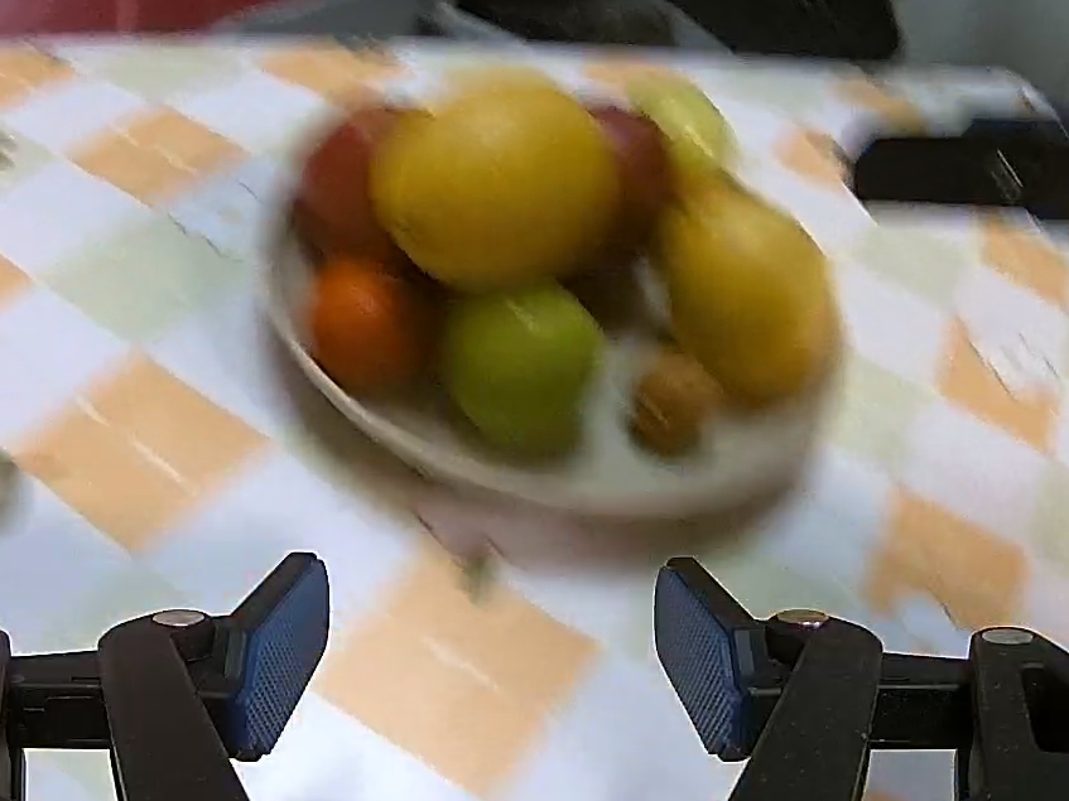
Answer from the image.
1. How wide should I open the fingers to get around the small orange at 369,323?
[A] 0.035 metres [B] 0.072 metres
A
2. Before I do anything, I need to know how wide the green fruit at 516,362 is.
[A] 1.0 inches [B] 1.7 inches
B
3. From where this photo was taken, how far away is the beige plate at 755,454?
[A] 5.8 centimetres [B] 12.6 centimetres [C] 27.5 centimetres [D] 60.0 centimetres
C
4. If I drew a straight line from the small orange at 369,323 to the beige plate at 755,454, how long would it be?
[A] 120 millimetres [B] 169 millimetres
A
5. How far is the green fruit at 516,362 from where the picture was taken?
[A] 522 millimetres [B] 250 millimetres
B
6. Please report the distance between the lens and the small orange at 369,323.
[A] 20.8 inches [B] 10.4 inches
B
